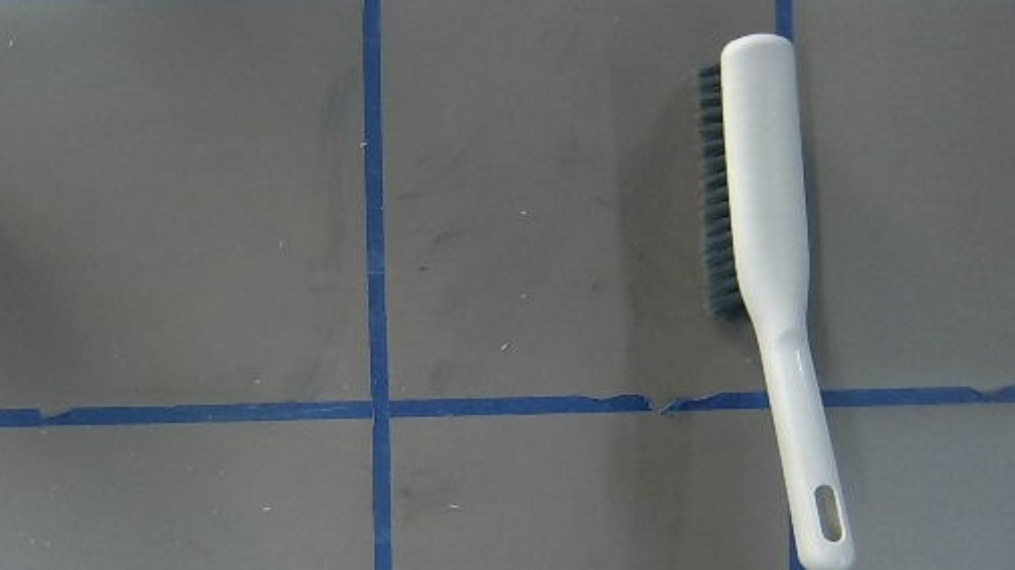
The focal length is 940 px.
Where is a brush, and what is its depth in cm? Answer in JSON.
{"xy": [776, 278], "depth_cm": 47.1}
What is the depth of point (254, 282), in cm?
52.3
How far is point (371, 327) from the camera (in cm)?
52.5
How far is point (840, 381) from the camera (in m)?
0.533
